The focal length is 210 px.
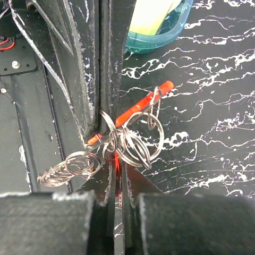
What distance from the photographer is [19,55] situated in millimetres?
387

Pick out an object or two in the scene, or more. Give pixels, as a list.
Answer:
- red tag [141, 106]
- keyring [136, 141]

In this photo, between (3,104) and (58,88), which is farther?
(58,88)

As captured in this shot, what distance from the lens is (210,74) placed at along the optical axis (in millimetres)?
463

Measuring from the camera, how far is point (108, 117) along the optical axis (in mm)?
95

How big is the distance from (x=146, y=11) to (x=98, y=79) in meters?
0.313

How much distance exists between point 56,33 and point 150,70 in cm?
35.8

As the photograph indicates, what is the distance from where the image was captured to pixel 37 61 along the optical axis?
396 millimetres

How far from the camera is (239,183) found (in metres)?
0.412

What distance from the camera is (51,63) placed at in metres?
0.107

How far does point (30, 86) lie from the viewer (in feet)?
1.260

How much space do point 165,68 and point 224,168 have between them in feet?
0.782

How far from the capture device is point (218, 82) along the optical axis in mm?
461

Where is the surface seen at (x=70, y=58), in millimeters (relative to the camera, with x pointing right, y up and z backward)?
(-26, 31, -94)

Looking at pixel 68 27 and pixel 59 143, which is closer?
pixel 68 27

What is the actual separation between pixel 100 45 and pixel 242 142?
0.437 m

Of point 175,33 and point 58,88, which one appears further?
point 58,88

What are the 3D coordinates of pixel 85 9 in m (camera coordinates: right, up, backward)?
(-0.015, 0.042, -0.074)
